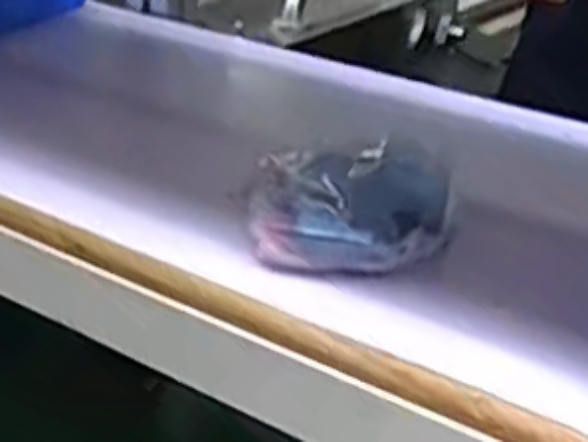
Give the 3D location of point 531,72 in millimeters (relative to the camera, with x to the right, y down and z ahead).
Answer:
(320, -201, 1568)

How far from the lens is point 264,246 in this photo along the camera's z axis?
478 millimetres

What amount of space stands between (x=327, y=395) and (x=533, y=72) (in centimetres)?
77.0

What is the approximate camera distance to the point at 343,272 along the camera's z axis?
470 millimetres

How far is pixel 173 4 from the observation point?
854 mm

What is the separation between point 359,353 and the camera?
42.8 cm

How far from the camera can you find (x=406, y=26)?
5.089 feet

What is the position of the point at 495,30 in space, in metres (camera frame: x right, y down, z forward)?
(0.310, -0.294, 1.787)

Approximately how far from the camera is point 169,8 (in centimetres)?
85.2

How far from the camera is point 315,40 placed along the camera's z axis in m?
1.390

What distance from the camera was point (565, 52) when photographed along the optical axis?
1550mm

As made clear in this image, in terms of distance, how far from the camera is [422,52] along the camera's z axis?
5.250ft

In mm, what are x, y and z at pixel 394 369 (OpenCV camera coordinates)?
(37, 55, 421)
